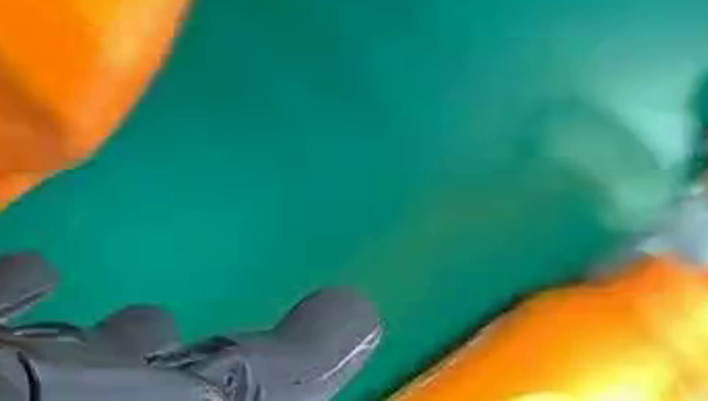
Depth reading at the point at (170,209)?
(A) 25 centimetres
(B) 13 centimetres
Answer: A
What distance separates the point at (578,244) from the camera?
(A) 64 centimetres
(B) 12 centimetres
(C) 36 centimetres
(D) 21 centimetres
Answer: C
How far does the camera sit from the point at (308,218)?
(A) 13 centimetres
(B) 28 centimetres
(C) 60 centimetres
Answer: B
